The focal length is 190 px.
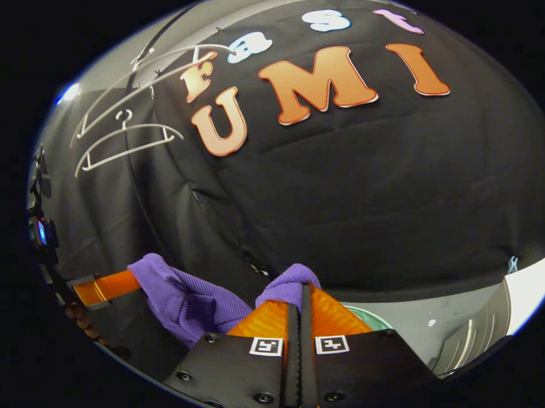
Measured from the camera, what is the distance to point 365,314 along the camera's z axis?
0.404 m

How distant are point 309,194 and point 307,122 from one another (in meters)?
0.325

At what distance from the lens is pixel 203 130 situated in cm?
79.8

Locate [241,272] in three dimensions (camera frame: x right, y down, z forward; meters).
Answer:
(-0.184, 0.431, 0.953)

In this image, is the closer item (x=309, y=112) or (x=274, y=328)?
(x=274, y=328)

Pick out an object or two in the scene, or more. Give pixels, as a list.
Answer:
- small purple tuft (288, 284)

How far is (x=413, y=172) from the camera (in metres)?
0.502

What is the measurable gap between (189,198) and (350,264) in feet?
3.096

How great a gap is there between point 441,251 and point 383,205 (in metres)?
0.434

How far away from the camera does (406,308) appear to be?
729 millimetres

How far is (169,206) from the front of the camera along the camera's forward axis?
874 millimetres

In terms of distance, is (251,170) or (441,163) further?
(251,170)

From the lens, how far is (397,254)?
0.669 meters

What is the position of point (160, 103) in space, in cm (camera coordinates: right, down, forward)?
(-77.6, -75.3, 86.6)

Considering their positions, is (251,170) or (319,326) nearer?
(319,326)

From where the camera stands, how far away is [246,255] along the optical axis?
3.347 feet

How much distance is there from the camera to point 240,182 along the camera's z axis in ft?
2.881

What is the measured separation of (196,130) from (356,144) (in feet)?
2.592
